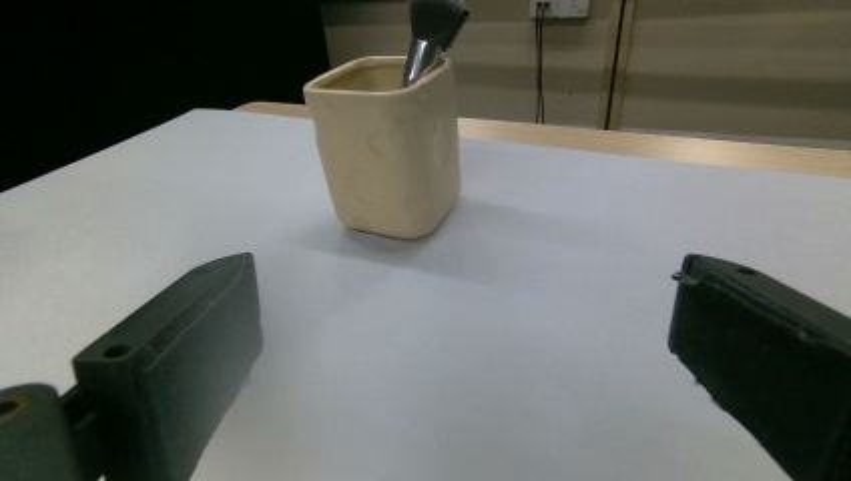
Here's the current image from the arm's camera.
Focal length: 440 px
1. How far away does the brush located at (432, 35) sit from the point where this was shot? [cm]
The camera is 27.4 cm from the brush located at (432, 35).
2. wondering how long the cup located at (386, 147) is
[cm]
Around 13.0 cm long.
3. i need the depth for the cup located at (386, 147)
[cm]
That's 26.4 cm.
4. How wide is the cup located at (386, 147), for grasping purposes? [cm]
Around 9.3 cm, I'd say.
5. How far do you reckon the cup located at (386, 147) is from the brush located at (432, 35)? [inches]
Straight line: 3.1 in.
